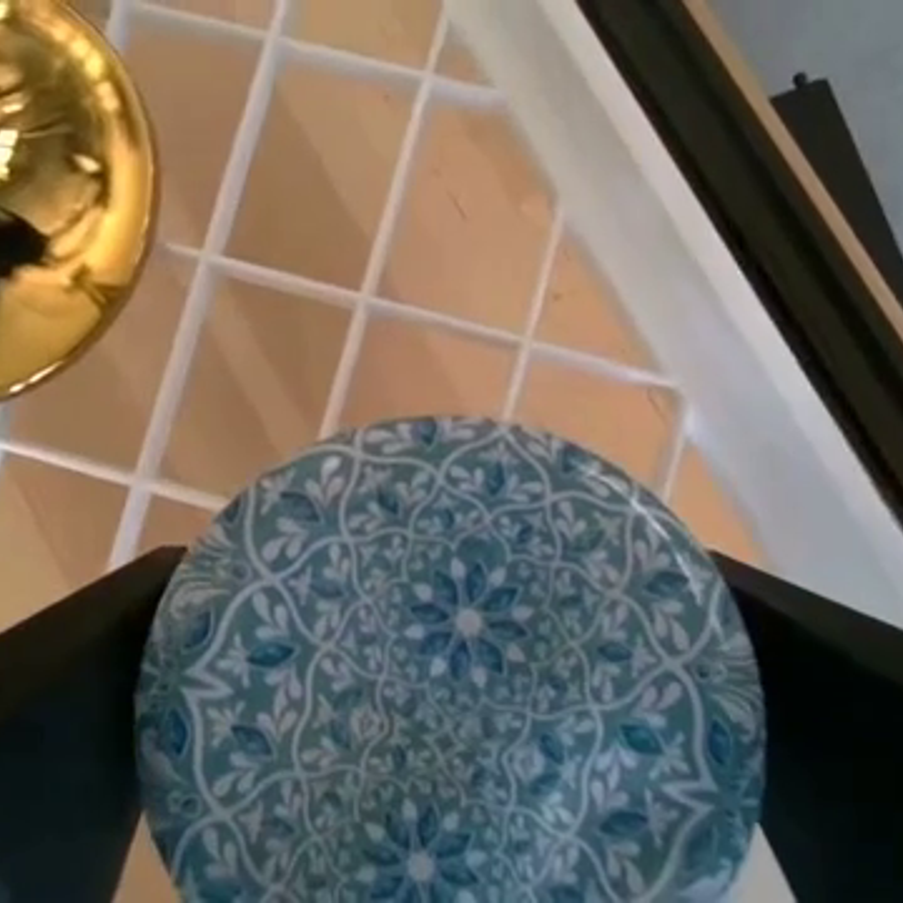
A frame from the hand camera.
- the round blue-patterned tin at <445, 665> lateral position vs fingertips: 0.3 cm left.
